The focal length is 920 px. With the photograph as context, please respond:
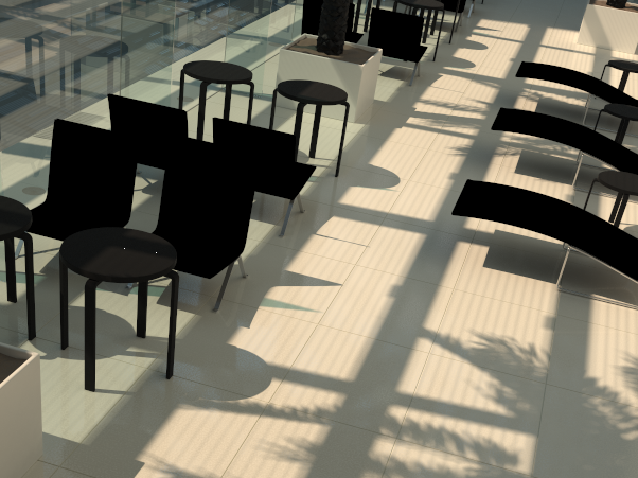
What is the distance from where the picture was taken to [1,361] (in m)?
4.59

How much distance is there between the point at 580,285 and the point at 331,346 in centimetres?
263

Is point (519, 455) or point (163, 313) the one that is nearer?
point (519, 455)

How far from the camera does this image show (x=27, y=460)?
4682 millimetres

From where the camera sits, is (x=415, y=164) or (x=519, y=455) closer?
(x=519, y=455)

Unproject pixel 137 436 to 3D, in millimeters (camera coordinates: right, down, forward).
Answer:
(-1037, 1109, 5135)

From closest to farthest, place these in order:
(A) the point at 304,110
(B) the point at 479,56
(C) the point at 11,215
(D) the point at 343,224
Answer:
1. (C) the point at 11,215
2. (D) the point at 343,224
3. (A) the point at 304,110
4. (B) the point at 479,56

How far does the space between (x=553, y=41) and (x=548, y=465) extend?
42.7ft

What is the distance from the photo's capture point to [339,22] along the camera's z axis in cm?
1133

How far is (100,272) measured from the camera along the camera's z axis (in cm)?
524

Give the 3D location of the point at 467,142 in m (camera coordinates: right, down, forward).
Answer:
(1.71, -1.07, 11.19)

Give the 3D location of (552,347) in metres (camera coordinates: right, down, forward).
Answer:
(1.72, 0.80, 6.86)

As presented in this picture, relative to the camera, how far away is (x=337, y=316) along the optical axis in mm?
6819

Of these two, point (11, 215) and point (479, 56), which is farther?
point (479, 56)

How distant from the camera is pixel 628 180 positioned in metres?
8.98

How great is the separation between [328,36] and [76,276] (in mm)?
5546

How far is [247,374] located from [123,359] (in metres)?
0.80

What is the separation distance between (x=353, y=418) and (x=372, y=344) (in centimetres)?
96

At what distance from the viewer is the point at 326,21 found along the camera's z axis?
37.2ft

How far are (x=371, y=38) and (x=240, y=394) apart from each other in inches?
329

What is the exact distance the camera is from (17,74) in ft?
23.6

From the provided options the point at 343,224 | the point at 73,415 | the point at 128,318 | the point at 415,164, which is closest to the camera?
the point at 73,415

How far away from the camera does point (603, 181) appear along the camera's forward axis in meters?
8.86
